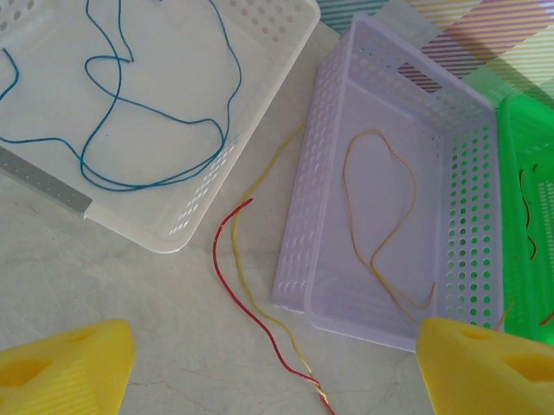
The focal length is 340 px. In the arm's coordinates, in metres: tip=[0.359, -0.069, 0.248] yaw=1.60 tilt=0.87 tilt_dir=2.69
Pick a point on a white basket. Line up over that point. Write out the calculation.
White basket: pixel (183, 71)
Spot straight below the gripper: (144, 320)
Gap right in the picture ≈ 0.013 m
Gap up in the picture ≈ 0.243 m
Picture right, in the arm's axes = (cos(yaw), sin(yaw)) = (cos(1.60), sin(1.60)) = (-0.029, 1.000)
Picture up, in the arm's axes = (-sin(yaw), cos(yaw)) = (-1.000, -0.029)
Move = gap right × picture right + gap up × picture up = 0.013 × (-0.029, 1.000) + 0.243 × (-1.000, -0.029) = (-0.243, 0.006) m
New position = tip + move = (0.359, -0.069) + (-0.243, 0.006) = (0.116, -0.063) m
Length of the move = √((-0.243)² + 0.006²) = 0.243 m
Lined up already (within 0.02 m)? 0.243 ≥ 0.02, so no
